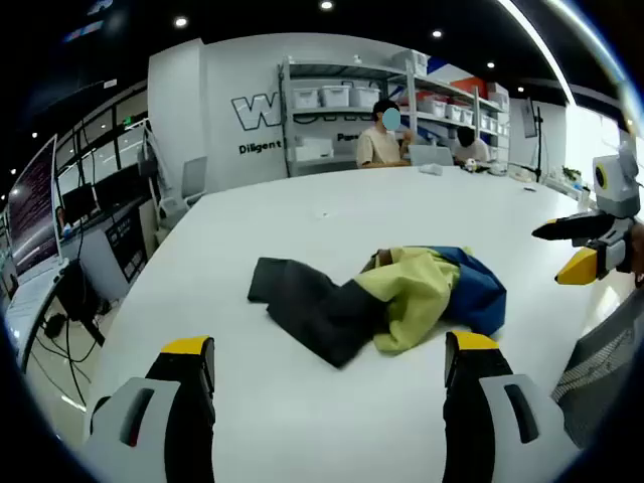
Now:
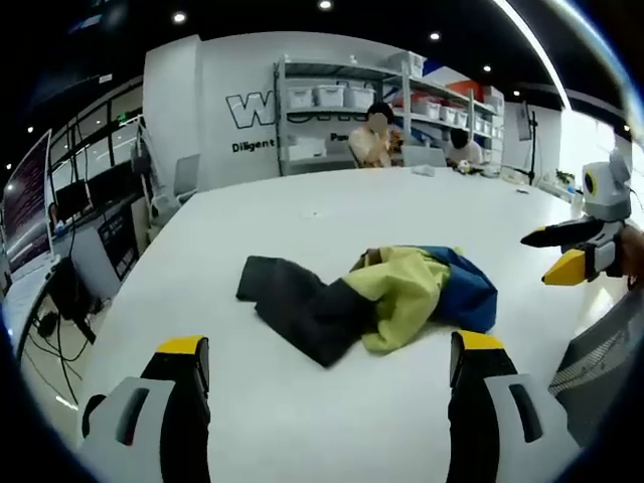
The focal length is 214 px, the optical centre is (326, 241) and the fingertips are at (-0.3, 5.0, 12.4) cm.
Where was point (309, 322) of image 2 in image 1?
[322, 323]
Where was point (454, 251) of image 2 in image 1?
[463, 250]
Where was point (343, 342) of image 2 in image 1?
[355, 343]
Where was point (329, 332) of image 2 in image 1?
[341, 333]
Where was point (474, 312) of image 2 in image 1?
[484, 312]
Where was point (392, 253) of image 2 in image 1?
[403, 253]
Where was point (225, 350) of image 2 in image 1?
[235, 350]
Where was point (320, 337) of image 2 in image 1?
[333, 338]
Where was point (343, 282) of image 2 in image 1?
[355, 283]
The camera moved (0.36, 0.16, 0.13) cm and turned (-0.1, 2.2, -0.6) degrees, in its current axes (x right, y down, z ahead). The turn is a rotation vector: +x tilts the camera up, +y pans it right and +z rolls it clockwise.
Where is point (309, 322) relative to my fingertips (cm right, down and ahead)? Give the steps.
Match in image 1: (322, 323)
Lens distortion: small
Corrected for the turn = (322, 323) rotated by (0.1, -2.2, 0.6) degrees = (313, 323)
Disparity in x = 313 - 309 = 4 px, too small to triangulate
Estimated depth ≈ 21.9 cm
Right of the camera ≈ -1.9 cm
Down from the camera ≈ 8.8 cm
From the fingertips = (right, down, depth) - fingertips = (-1.9, 8.8, 21.9) - (-0.3, 5.0, 12.4) = (-1.6, 3.8, 9.5) cm
Is that point where the fingertips would close? no
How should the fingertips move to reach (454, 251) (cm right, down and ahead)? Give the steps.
Match in image 1: (463, 250)
Lens distortion: too large to triangulate
Estimated depth ≈ 28.3 cm
Right of the camera ≈ 19.3 cm
Down from the camera ≈ 1.5 cm
From the fingertips = (right, down, depth) - fingertips = (19.3, 1.5, 28.3) - (-0.3, 5.0, 12.4) = (19.6, -3.5, 15.9) cm
Is that point where the fingertips would close? no
